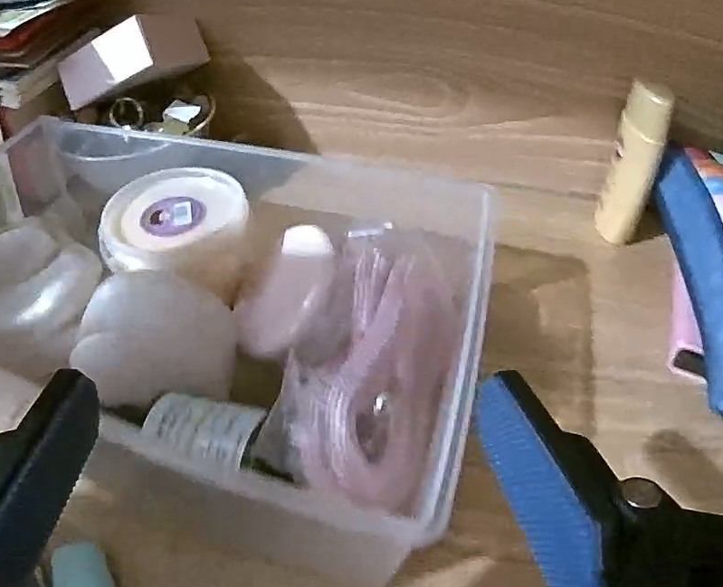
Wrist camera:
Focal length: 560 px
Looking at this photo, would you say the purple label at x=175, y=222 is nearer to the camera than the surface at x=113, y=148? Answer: Yes
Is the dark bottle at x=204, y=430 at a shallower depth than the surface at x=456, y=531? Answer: Yes
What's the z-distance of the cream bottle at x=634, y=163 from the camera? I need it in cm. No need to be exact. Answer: Approximately 29cm.
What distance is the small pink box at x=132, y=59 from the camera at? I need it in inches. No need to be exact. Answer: Approximately 11in.
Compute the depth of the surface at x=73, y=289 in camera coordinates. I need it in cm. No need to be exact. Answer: 22cm or so.
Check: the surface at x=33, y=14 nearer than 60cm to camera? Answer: Yes
